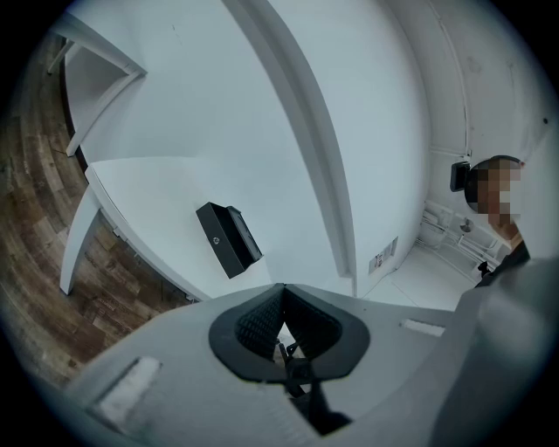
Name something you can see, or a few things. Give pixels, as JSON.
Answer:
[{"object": "box", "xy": [230, 239]}]

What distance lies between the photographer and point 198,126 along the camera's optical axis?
50.1cm

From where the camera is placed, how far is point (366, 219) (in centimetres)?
96.4

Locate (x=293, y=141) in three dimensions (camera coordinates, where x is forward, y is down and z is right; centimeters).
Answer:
(69.3, -46.6, 8.7)

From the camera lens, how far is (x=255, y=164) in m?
0.684

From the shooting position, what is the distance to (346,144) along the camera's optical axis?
62.0 cm

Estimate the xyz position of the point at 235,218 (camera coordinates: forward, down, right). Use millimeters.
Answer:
(504, -13, -171)

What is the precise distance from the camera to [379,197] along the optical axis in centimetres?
92.1

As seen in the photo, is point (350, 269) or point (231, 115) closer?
point (231, 115)

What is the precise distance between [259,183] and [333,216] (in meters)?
0.660

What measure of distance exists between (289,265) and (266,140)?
96.1 cm

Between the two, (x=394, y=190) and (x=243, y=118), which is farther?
(x=394, y=190)

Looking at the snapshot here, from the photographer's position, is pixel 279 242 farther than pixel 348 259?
No

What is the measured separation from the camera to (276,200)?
0.818 meters

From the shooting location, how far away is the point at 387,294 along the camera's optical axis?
163.0 centimetres

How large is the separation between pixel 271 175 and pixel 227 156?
0.861ft

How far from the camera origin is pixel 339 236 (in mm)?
1182

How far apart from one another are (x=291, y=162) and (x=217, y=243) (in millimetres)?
615
